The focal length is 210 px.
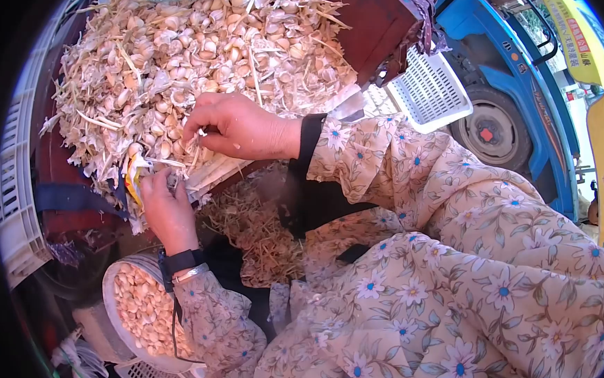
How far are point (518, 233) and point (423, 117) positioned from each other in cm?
95.7

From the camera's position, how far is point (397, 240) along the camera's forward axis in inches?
7.37

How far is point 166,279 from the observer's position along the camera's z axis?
249 millimetres

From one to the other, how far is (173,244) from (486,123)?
3.746ft

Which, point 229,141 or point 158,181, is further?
point 158,181

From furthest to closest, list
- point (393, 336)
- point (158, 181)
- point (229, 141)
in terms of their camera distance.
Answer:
point (158, 181)
point (229, 141)
point (393, 336)

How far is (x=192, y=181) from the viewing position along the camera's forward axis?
0.322m

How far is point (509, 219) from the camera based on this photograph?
0.303 ft

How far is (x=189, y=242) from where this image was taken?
246 mm

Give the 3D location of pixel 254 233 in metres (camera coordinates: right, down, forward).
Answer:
(-0.138, 0.127, 0.596)

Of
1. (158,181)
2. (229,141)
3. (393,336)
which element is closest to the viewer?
(393,336)

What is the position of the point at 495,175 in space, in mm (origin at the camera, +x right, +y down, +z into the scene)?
(159, -14, 123)

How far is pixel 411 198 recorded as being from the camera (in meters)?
0.217

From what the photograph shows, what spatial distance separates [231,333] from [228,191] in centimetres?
54.9

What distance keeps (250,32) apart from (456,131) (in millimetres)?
1041

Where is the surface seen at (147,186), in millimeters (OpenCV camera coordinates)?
(-218, -6, 243)

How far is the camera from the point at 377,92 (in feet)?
1.973

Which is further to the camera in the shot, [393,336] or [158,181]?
[158,181]

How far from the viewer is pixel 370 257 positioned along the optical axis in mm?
204

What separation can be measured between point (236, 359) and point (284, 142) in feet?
0.907

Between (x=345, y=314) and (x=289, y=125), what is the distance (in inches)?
7.93

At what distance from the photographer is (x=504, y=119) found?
57.7cm
